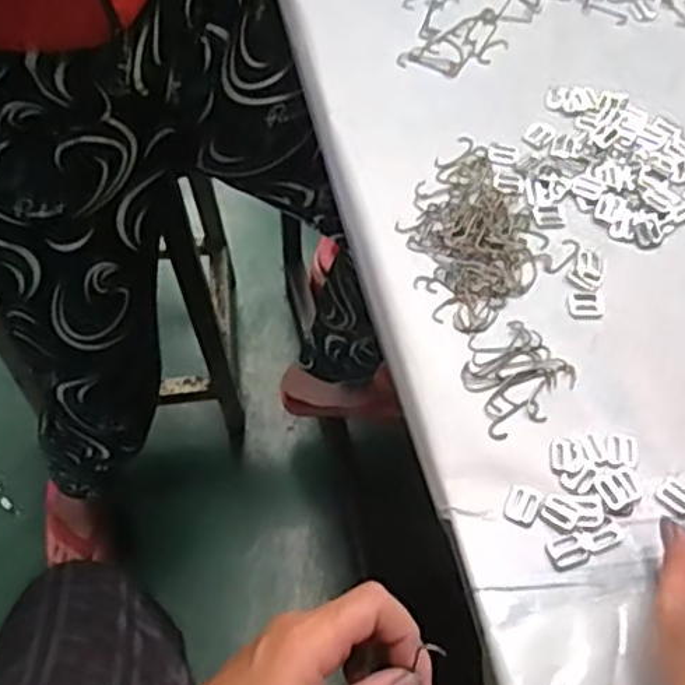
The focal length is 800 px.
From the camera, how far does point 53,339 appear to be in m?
0.755

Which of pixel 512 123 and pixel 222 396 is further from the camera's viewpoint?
pixel 222 396

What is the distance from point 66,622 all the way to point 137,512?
708mm

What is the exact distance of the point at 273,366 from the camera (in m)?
1.386

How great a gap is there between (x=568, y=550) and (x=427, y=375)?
13.3 cm

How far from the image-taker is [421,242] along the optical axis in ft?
1.811

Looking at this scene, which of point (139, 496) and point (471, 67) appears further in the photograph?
point (139, 496)

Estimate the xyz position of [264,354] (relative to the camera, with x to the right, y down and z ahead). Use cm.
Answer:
(-13.5, 2.1, 140.0)

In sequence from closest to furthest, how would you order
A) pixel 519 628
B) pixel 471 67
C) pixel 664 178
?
pixel 519 628 < pixel 664 178 < pixel 471 67

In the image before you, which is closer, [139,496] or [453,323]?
[453,323]

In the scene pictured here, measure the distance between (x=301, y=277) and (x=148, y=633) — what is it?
0.840 m

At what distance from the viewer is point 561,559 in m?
0.447

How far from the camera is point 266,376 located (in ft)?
4.537

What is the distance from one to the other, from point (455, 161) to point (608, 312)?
0.159 meters

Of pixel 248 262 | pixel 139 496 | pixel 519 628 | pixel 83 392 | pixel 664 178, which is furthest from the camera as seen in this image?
pixel 248 262

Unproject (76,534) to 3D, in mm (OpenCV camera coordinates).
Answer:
(-406, 294, 1220)

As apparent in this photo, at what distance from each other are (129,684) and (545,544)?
0.980 feet

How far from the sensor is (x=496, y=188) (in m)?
0.577

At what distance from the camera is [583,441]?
48.2cm

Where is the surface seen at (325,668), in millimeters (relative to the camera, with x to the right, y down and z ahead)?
(-7, 136, 331)

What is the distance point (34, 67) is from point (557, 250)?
41.3 centimetres

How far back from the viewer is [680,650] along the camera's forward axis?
0.364 meters

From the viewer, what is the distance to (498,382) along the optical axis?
1.647ft
